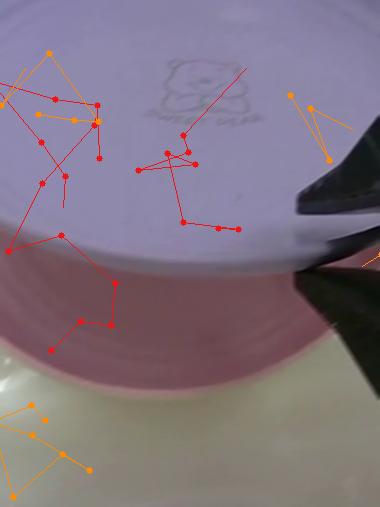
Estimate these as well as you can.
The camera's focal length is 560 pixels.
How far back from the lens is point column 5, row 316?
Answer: 20.8 cm
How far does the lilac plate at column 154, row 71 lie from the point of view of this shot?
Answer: 20.0 cm
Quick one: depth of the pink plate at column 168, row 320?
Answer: 21.0 cm
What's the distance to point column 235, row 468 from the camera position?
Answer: 24.5 cm
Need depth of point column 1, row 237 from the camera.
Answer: 21.7 cm
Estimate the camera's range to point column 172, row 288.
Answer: 21.5 cm
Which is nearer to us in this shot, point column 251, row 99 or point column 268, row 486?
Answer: point column 251, row 99
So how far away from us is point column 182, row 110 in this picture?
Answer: 19.0 cm
